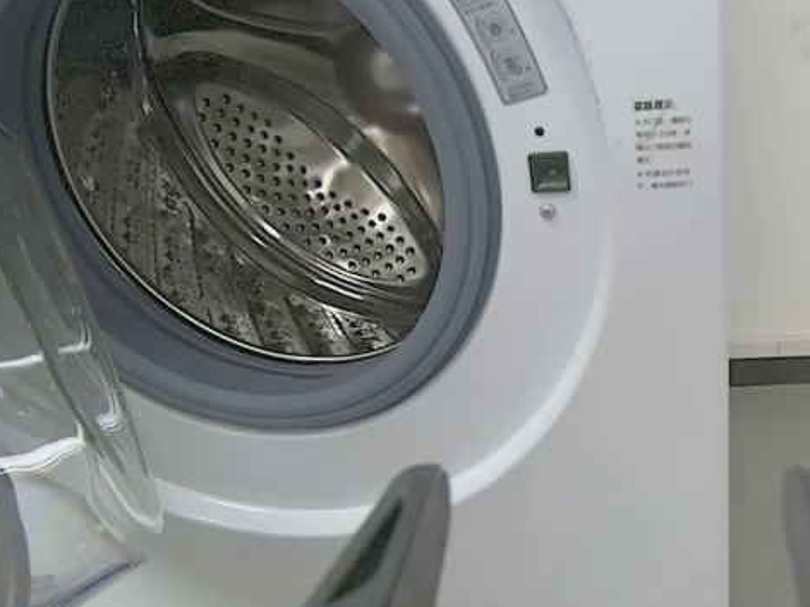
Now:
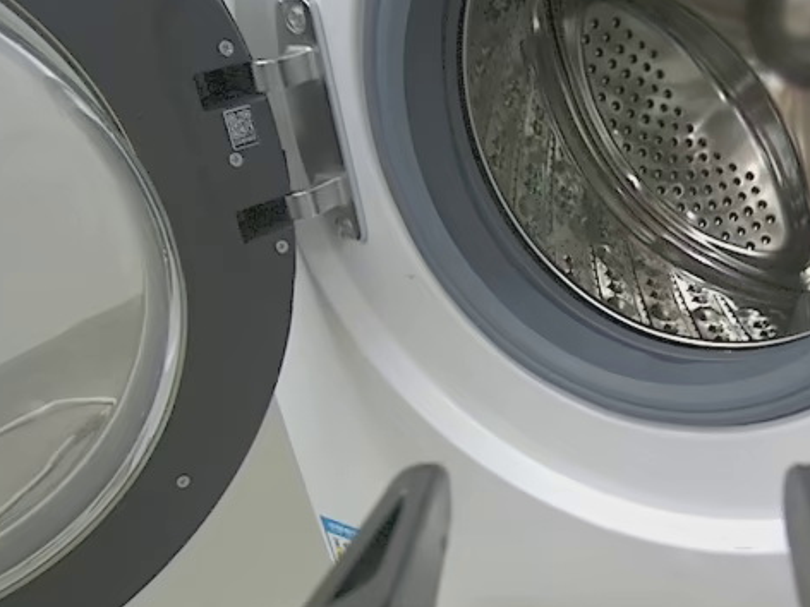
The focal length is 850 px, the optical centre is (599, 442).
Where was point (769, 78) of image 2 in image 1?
[372, 130]
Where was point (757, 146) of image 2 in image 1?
[380, 191]
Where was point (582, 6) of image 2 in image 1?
[190, 87]
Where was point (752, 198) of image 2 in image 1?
[390, 236]
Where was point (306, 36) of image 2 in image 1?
out of view
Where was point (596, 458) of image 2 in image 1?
[262, 475]
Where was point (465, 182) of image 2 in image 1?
[82, 253]
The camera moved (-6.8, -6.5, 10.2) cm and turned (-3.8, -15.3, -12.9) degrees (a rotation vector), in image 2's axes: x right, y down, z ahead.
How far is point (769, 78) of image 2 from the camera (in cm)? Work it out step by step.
Same point in image 1: (372, 130)
Lens distortion: small
Without the rotation = (372, 130) rotated by (3.8, 15.3, 12.9) degrees = (681, 55)
Shift in x = 681 - 769 = -88 px
Pixels from centre = 681 - 599 = 82 px
Depth = (focal length * move right - pixels from centre * move ahead) / shift = (850 * (-6.8) - 82 * 10.2) / (-88) = (-5780 - 836.4) / (-88) = -6616.4 / (-88) = 75.2 cm
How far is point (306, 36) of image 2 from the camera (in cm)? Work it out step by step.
Same point in image 1: out of view, so can't triangulate
Depth: about 48.2 cm
